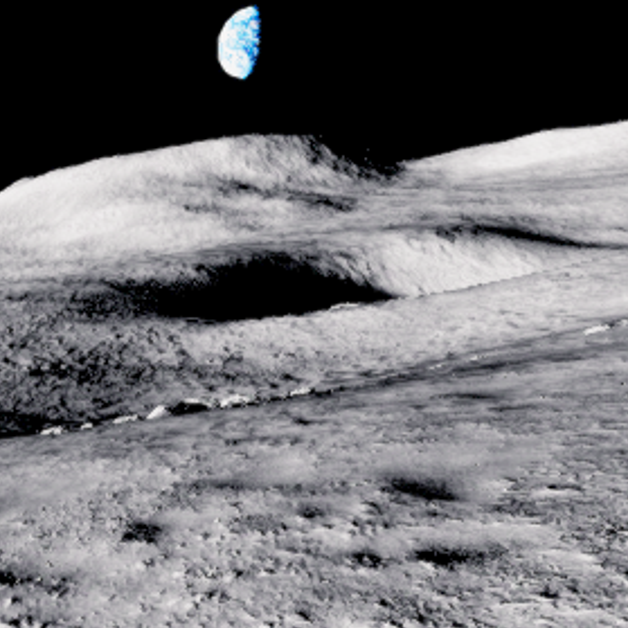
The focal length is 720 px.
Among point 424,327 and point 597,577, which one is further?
point 424,327

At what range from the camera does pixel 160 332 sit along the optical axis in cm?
6356

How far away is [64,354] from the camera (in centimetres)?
5588

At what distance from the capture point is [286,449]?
23.8 feet

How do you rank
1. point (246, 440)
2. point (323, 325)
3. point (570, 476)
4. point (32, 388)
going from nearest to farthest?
point (570, 476)
point (246, 440)
point (32, 388)
point (323, 325)

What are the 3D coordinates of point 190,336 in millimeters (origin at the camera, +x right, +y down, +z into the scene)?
(-10684, 2085, 60176)

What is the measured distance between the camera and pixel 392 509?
4.73m

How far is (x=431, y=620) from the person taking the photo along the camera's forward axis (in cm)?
309

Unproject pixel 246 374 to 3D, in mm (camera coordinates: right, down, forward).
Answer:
(-4372, 3899, 44362)

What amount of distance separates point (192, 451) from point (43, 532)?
8.75 feet

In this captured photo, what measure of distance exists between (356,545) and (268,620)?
953 mm

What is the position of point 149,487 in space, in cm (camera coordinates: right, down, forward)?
(-155, 164, 649)

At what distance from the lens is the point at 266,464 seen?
6.68 m

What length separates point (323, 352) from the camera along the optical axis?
47.9 metres

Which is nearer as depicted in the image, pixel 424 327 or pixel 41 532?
pixel 41 532

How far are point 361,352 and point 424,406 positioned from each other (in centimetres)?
3663

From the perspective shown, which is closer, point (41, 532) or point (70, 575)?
point (70, 575)

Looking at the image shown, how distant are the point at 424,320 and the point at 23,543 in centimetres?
4635

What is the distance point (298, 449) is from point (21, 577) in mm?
3345

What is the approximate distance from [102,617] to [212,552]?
3.16 ft

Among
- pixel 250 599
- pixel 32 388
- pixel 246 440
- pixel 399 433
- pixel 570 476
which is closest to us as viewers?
pixel 250 599

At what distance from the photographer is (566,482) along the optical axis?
4.67 meters

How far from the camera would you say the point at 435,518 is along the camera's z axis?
14.4 ft
